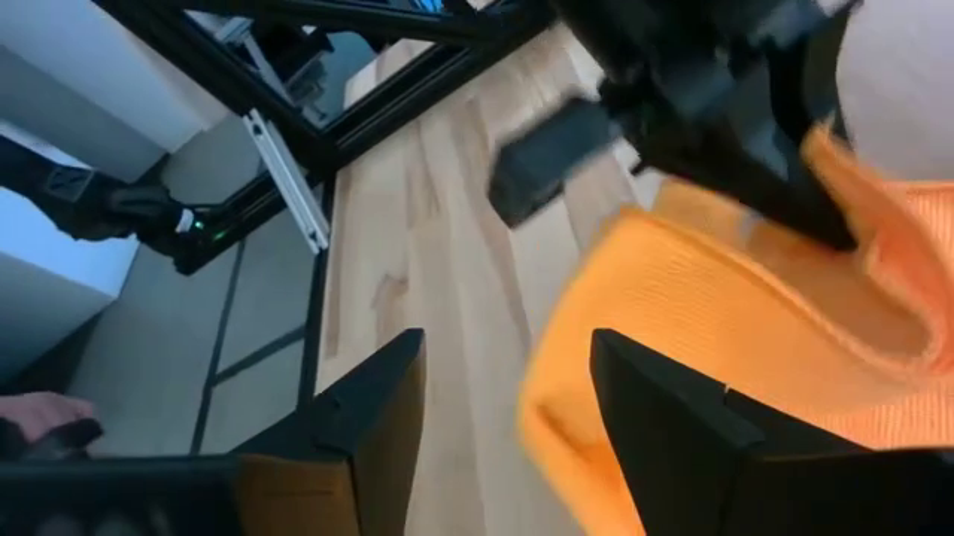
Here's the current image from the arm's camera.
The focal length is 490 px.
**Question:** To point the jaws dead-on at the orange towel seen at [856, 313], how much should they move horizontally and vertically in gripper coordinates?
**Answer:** 13.6 centimeters to the right and 2.5 centimeters down.

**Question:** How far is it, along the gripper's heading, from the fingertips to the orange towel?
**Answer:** 7.0 centimeters.

